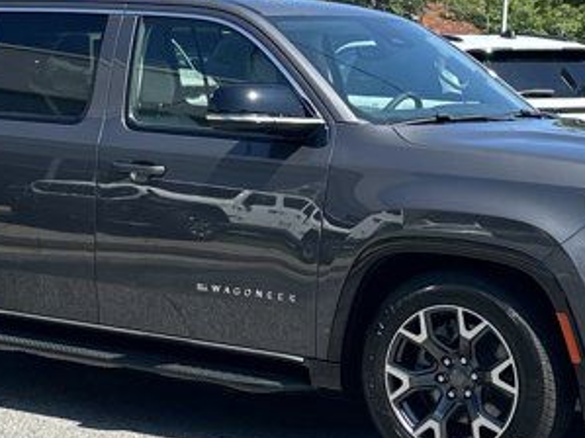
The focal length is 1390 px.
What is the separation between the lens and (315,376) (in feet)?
18.1

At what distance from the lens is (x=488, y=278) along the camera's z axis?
5.16m

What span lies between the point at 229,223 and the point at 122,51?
3.37 ft

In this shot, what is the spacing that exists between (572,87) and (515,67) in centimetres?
49

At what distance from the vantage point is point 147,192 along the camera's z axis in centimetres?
578

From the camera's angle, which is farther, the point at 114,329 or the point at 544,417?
the point at 114,329

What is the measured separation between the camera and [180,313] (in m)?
5.75

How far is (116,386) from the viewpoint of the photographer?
6.90 metres

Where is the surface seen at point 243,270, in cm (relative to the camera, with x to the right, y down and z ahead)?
(-19, 21, 555)

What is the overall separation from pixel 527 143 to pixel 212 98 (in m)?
1.23

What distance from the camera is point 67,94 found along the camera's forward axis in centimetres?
615

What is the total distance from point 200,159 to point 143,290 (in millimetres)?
618

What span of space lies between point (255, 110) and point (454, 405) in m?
1.35

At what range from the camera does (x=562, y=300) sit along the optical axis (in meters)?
4.93

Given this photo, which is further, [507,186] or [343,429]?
[343,429]

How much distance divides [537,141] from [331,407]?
1844mm

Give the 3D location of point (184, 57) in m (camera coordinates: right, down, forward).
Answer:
(-0.46, -0.69, 5.96)

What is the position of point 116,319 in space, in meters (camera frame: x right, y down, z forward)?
(-0.75, 0.43, 5.95)

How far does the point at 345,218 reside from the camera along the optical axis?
209 inches

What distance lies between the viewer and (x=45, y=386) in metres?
6.89
